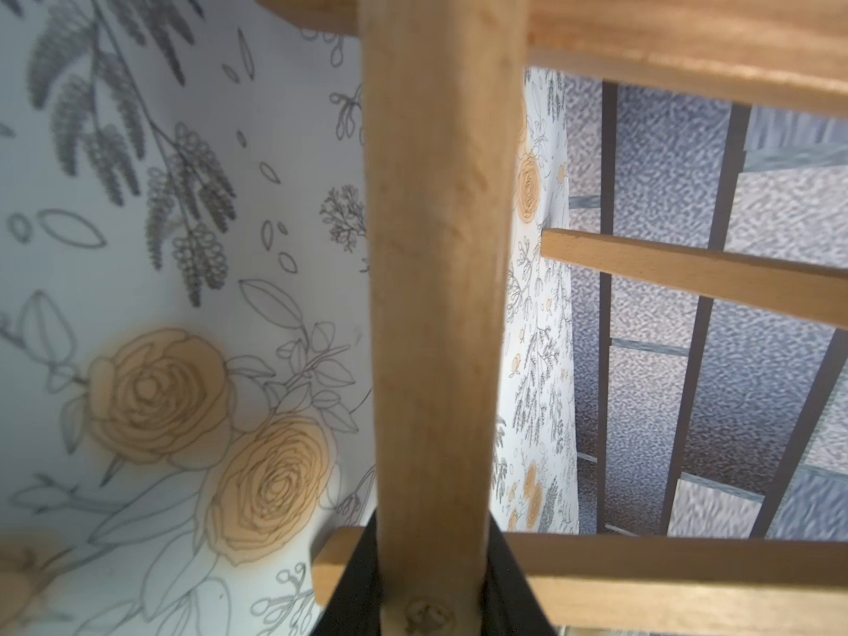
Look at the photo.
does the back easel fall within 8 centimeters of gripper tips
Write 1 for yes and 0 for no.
0
